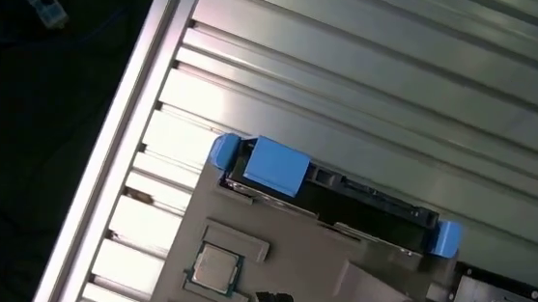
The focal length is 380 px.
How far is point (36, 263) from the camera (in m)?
1.10
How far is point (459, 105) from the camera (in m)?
0.34
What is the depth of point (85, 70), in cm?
113.4
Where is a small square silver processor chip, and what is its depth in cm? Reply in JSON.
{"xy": [214, 270], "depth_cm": 31.1}
